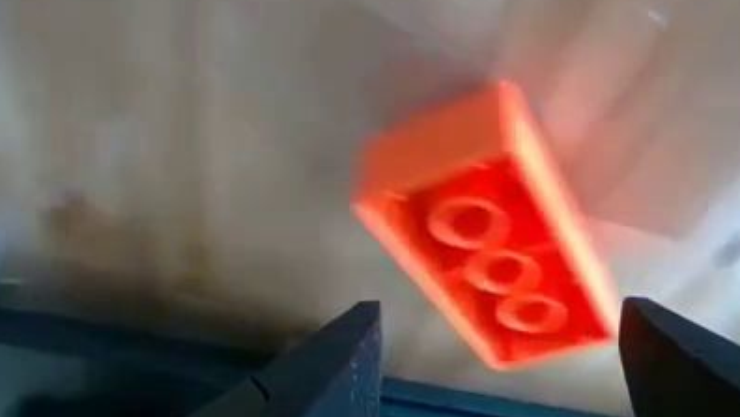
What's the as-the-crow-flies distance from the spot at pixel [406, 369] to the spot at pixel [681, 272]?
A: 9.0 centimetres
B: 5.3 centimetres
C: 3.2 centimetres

A

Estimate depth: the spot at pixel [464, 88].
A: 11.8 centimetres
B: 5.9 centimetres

A

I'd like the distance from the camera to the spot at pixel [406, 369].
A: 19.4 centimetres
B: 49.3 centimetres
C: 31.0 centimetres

A

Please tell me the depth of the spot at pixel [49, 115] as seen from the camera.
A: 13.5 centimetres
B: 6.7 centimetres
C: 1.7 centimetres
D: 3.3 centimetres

A

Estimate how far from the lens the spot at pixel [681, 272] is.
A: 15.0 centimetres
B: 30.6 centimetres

A

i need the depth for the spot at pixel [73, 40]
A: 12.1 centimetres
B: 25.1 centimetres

A

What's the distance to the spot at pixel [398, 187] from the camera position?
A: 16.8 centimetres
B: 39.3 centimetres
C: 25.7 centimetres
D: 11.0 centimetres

D

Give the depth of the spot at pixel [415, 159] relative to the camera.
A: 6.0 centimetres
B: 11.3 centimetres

B

